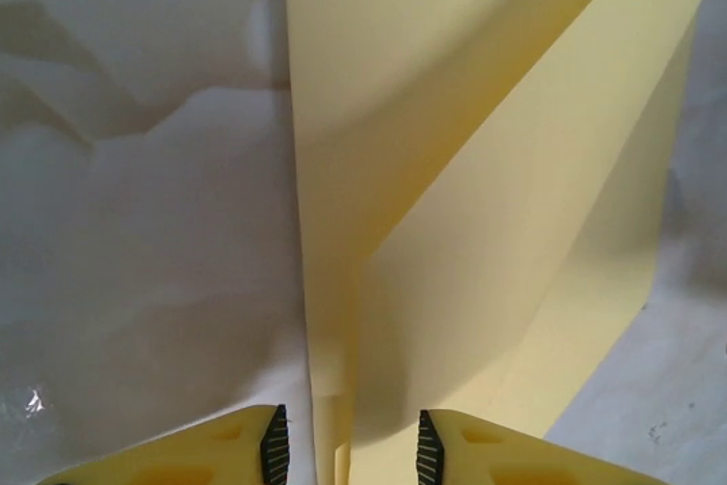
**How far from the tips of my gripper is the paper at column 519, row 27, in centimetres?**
Roughly 8.0cm

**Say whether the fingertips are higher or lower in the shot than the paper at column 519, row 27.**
Lower

